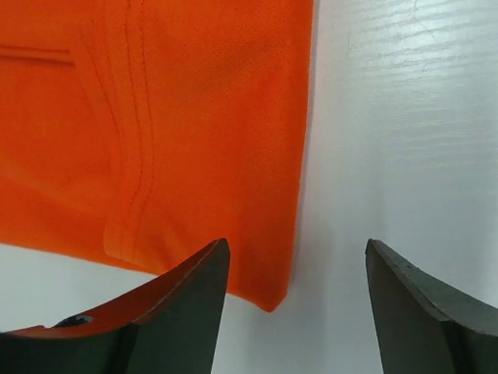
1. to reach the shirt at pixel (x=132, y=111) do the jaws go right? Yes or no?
No
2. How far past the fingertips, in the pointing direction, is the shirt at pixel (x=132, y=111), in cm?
Approx. 7 cm
